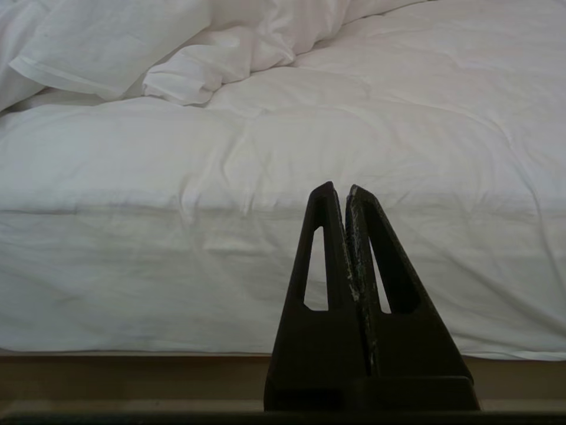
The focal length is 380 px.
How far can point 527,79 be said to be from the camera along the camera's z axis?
1.700 ft

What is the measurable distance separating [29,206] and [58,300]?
122 mm

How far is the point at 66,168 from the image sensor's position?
1.413 feet

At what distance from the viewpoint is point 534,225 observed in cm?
36.8

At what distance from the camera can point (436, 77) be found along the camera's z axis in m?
0.550

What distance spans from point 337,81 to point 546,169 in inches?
11.88

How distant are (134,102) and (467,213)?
42.9 cm

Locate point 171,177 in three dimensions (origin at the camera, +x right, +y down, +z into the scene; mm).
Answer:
(-116, -36, 411)

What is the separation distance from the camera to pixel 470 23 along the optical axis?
2.580 ft

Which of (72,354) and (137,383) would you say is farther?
(137,383)

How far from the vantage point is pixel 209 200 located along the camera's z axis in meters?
0.399

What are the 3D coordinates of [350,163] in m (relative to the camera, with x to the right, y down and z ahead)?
(0.070, -0.051, 0.390)

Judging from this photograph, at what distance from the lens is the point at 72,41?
1.526 feet

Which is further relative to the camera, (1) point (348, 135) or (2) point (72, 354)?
(2) point (72, 354)

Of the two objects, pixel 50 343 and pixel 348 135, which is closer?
pixel 348 135

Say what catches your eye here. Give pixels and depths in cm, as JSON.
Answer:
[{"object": "uncovered sheet", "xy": [439, 136], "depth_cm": 40.6}]

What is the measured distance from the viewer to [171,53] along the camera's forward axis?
521mm

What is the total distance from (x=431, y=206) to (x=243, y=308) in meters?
0.242
